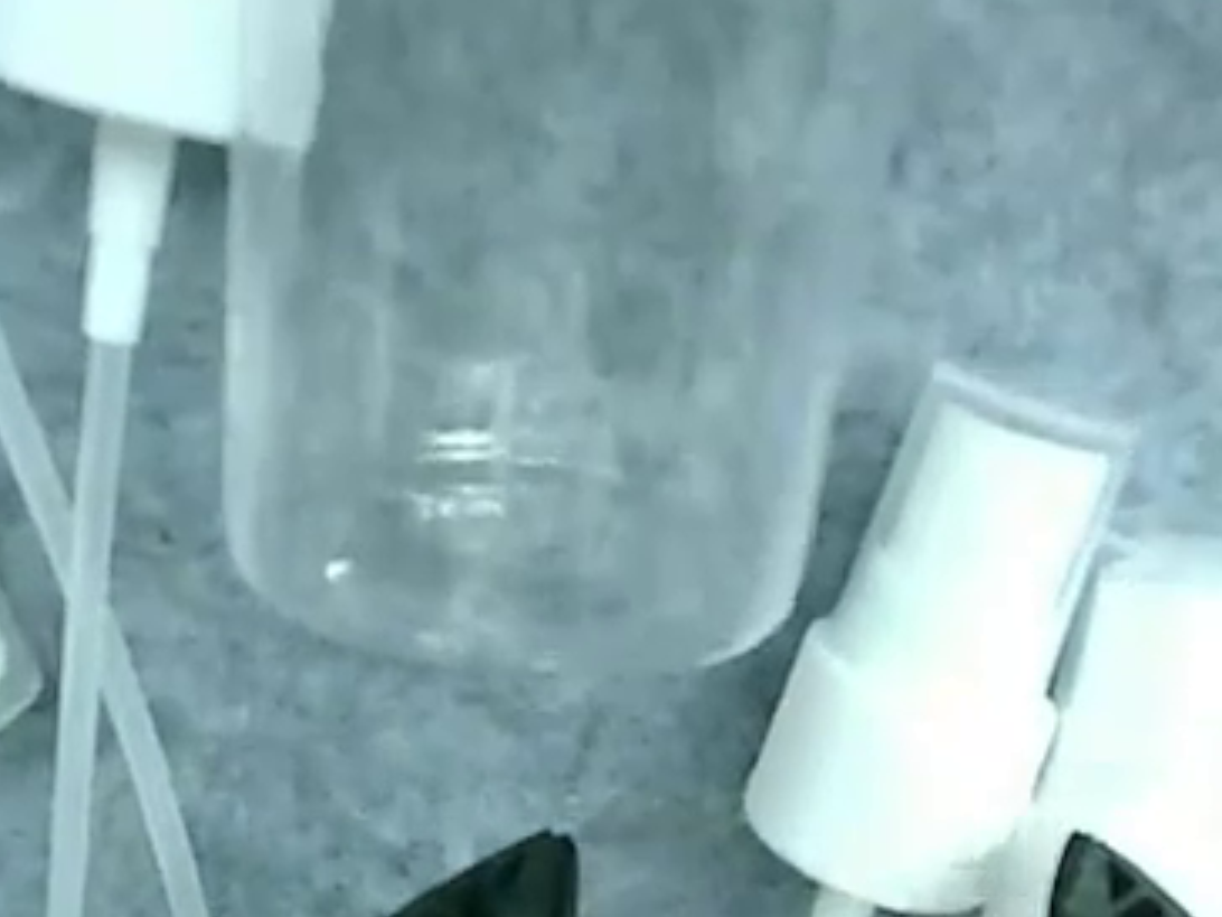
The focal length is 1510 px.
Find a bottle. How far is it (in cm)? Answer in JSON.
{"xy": [542, 290], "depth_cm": 12.5}
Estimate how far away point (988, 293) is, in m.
0.125
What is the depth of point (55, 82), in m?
0.101
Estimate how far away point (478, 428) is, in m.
0.130
